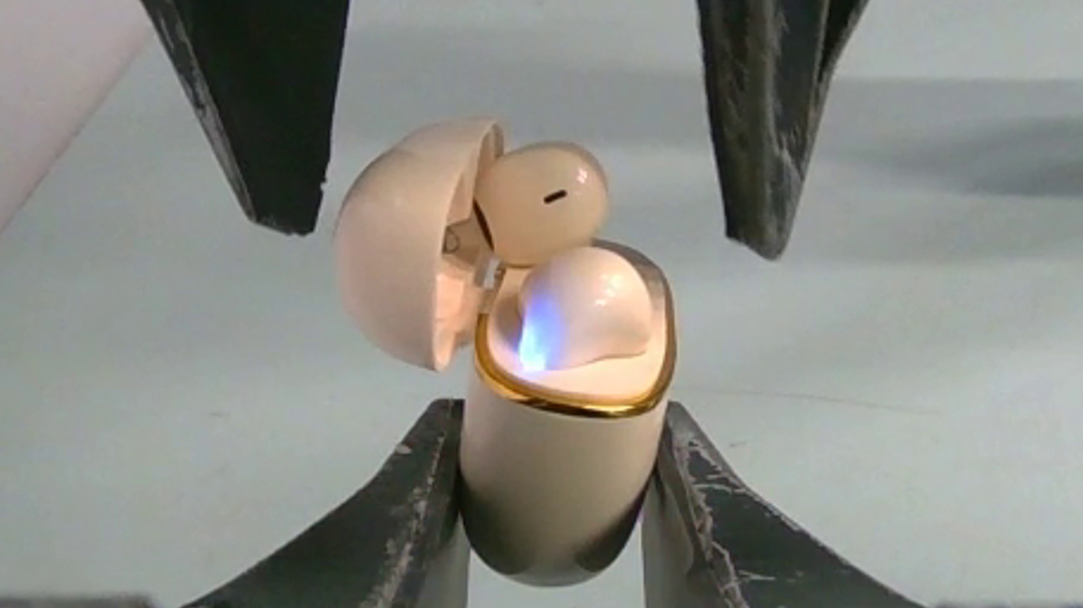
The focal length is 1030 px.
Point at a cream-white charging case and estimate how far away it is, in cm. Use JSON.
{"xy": [559, 438], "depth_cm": 10.6}
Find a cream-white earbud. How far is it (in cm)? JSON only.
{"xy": [587, 305], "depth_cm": 11.1}
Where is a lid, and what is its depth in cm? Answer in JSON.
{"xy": [412, 271], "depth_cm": 10.5}
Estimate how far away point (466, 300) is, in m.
0.114
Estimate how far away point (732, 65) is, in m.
0.121
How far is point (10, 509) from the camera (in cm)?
54.0
